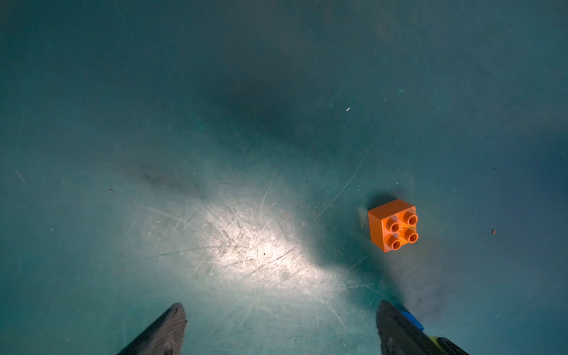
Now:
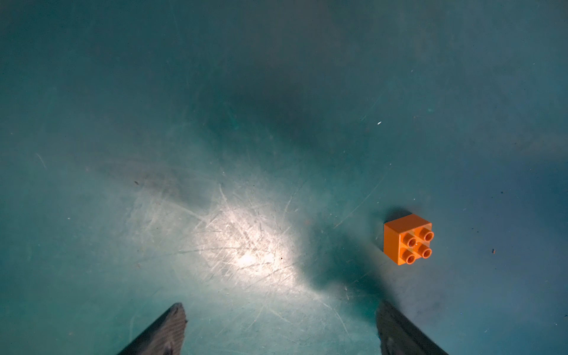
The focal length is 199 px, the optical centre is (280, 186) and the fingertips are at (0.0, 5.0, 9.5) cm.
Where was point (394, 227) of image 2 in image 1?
[376, 213]
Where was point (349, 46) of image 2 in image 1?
[306, 34]
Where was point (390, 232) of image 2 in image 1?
[373, 219]
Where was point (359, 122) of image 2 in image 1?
[327, 109]
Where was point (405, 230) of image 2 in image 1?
[387, 216]
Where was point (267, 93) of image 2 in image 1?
[228, 90]
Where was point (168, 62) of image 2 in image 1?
[127, 71]
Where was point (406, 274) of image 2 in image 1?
[398, 261]
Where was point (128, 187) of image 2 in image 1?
[104, 195]
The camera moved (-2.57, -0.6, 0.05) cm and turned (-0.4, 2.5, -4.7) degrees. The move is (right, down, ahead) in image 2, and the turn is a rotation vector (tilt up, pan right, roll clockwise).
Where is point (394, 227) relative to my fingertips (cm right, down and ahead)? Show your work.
In image 1: (376, 213)
Lens distortion: small
Corrected for the turn = (376, 213) rotated by (0.4, -2.5, 4.7) degrees = (363, 218)
Parallax in x = 363 - 394 = -31 px
Pixels from centre = 363 - 280 = 83 px
Depth = (focal length * move right - pixels from centre * move ahead) / parallax = (199 * (-2.57) - 83 * 0.05) / (-31) = (-511.43 - 4.15) / (-31) = -515.58 / (-31) = 16.6 cm
Right of the camera ~ 9.5 cm
Down from the camera ~ 3.1 cm
Offset = (right, down, depth) - fingertips = (9.5, 3.1, 16.6) - (0.0, 5.0, 9.5) = (9.5, -1.9, 7.1) cm
If I closed now, would that point be between the fingertips? no
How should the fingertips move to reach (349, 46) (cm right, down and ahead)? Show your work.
In image 1: (306, 34)
Lens distortion: small
Corrected for the turn = (306, 34) rotated by (0.4, -2.5, 4.7) degrees = (310, 35)
Parallax in x = 310 - 349 = -39 px
Pixels from centre = 310 - 280 = 30 px
Depth = (focal length * move right - pixels from centre * move ahead) / parallax = (199 * (-2.57) - 30 * 0.05) / (-39) = (-511.43 - 1.5) / (-39) = -512.93 / (-39) = 13.2 cm
Right of the camera ~ 4.5 cm
Down from the camera ~ -8.8 cm
Offset = (right, down, depth) - fingertips = (4.5, -8.8, 13.2) - (0.0, 5.0, 9.5) = (4.5, -13.8, 3.7) cm
If I closed now, would that point be between the fingertips? no
